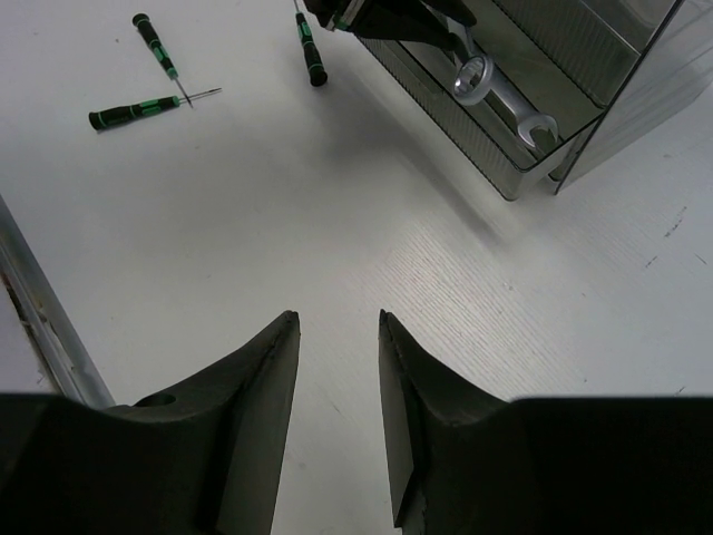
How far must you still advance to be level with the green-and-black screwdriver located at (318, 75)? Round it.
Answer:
35 cm.
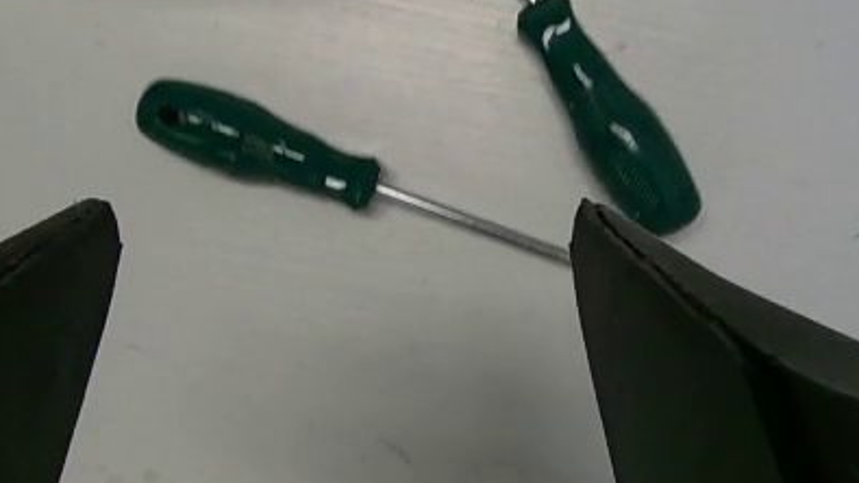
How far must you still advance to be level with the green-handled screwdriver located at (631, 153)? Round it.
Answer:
10 cm.
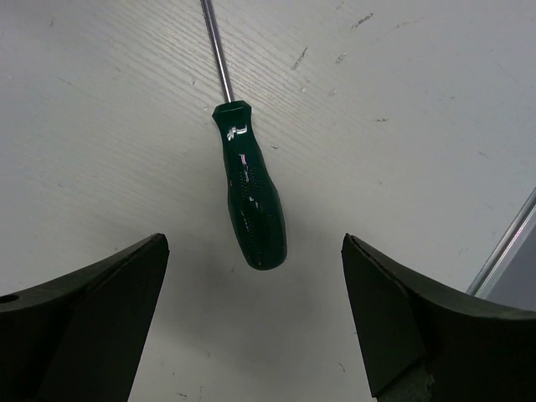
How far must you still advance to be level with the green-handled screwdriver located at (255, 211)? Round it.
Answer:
3 cm.
